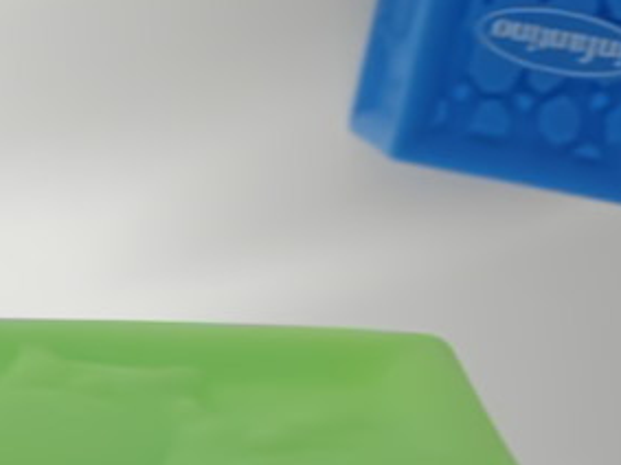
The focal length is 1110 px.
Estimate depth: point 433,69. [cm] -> 21.6 cm
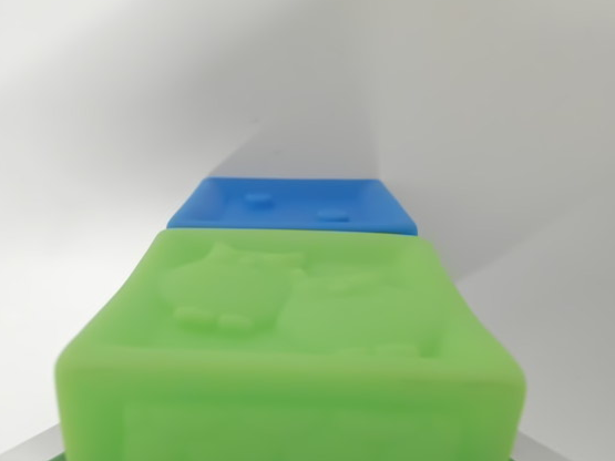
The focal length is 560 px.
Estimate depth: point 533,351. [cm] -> 18.1 cm
